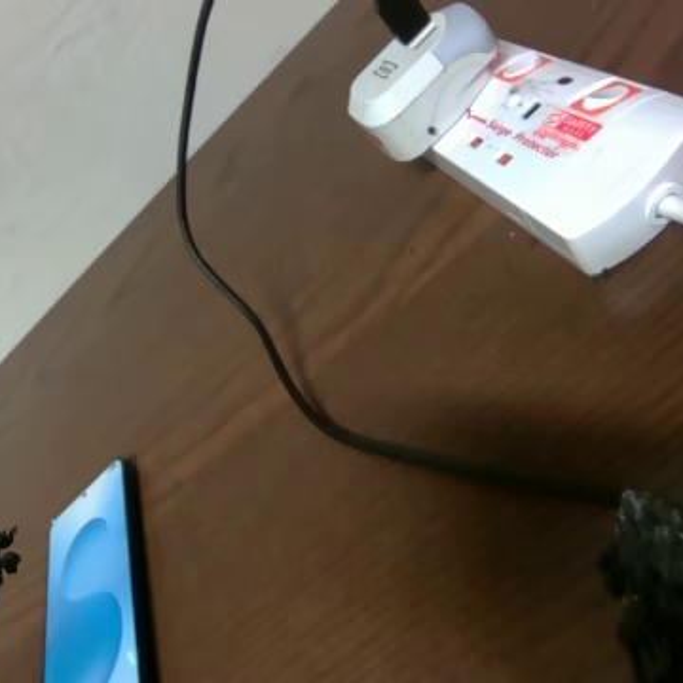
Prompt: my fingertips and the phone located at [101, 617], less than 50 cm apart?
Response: yes

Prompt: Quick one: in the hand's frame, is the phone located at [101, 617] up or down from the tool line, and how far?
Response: down by 17.9 cm

